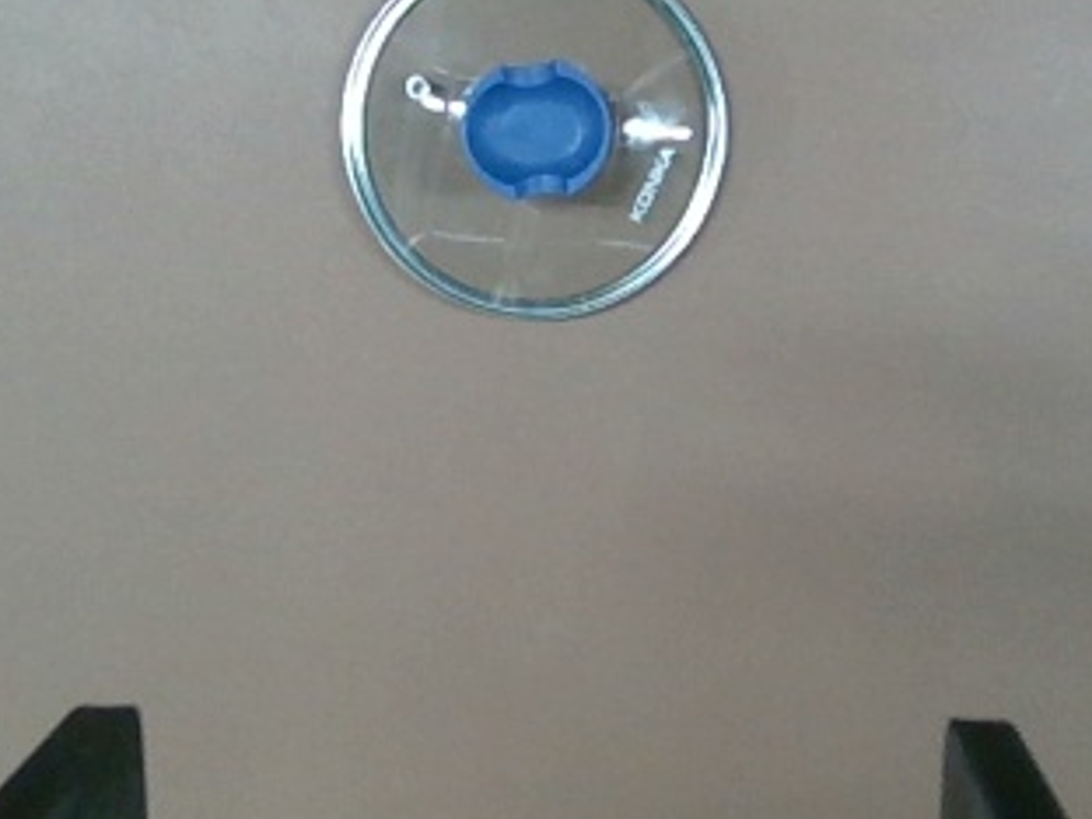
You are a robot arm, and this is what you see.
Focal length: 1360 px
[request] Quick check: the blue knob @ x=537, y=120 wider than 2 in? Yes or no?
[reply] yes
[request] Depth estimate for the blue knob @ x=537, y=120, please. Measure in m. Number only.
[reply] 0.567
